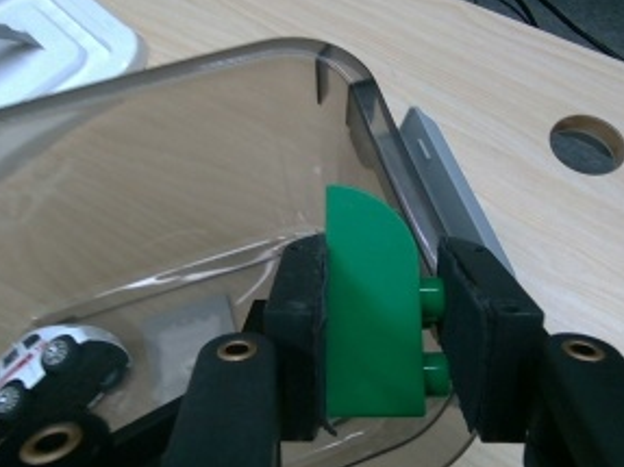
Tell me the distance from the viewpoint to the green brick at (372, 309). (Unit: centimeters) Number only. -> 9.3
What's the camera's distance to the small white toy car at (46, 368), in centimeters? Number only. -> 22.4
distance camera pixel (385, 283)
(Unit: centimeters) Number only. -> 9.6
